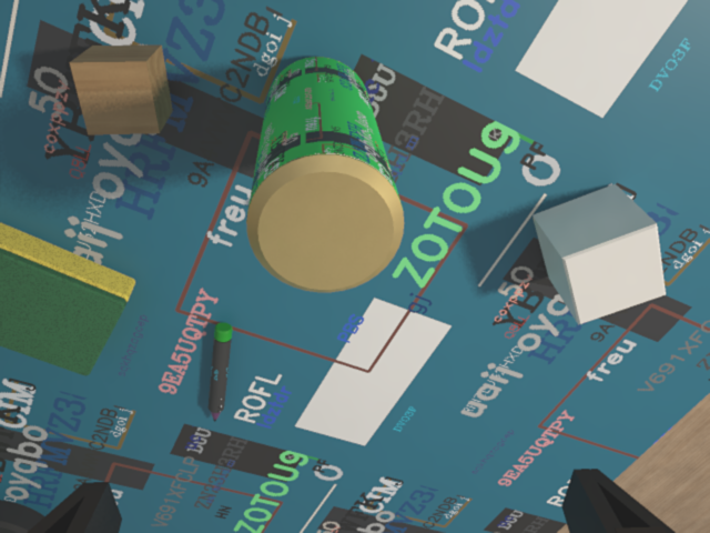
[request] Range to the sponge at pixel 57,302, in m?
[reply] 0.326 metres.
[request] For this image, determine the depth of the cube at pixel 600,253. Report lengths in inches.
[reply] 12.1 inches.
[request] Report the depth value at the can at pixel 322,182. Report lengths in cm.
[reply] 18.1 centimetres.
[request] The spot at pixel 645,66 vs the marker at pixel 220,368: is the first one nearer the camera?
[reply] Yes.
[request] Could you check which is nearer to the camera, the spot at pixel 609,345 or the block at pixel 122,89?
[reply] The block at pixel 122,89.
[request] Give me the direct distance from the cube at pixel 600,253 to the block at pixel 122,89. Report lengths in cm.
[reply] 25.0 centimetres.
